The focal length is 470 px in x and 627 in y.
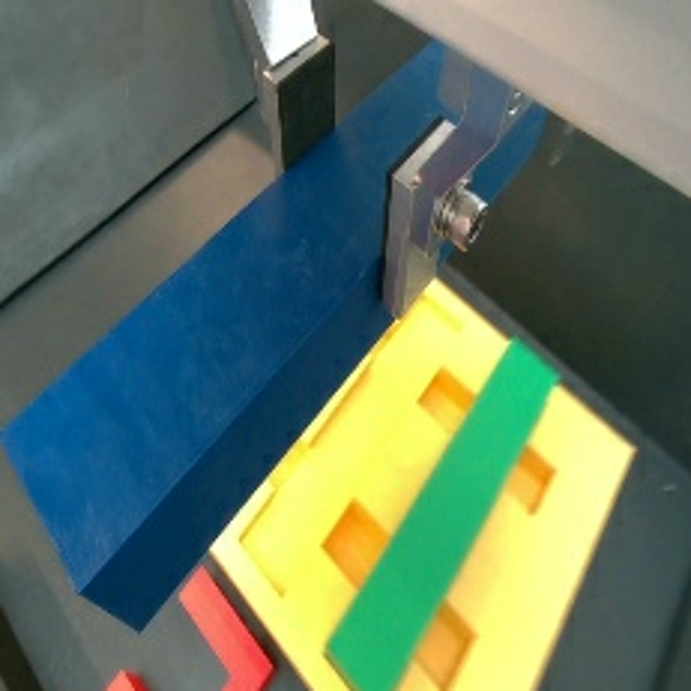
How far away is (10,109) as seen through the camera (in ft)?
1.31

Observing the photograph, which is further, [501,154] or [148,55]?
[148,55]

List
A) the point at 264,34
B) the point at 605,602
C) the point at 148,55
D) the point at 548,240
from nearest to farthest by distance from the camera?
the point at 264,34 → the point at 605,602 → the point at 548,240 → the point at 148,55

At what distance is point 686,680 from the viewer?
12.40 inches

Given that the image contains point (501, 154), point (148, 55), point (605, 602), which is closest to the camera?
point (501, 154)

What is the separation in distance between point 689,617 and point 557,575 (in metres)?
0.12

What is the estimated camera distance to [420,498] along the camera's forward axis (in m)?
0.28

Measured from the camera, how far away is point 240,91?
532 millimetres

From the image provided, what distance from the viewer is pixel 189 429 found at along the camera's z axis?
0.11 m

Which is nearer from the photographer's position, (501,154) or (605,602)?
(501,154)

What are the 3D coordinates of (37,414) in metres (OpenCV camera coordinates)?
(-0.078, 0.013, 0.114)

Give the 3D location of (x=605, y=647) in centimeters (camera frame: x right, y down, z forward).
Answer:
(18.0, 15.7, 33.1)

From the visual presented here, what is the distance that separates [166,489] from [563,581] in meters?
0.27

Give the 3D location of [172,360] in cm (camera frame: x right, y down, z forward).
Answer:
(-4.6, 0.3, 12.1)

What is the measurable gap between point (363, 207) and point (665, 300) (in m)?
0.30

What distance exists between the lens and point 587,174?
1.131ft

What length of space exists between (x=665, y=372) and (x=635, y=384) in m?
0.03

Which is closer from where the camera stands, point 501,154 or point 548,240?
point 501,154

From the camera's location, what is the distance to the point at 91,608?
315 millimetres

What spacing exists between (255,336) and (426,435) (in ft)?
0.73

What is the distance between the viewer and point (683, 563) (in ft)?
1.18

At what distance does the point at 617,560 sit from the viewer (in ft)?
1.17

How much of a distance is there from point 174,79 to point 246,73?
87 mm
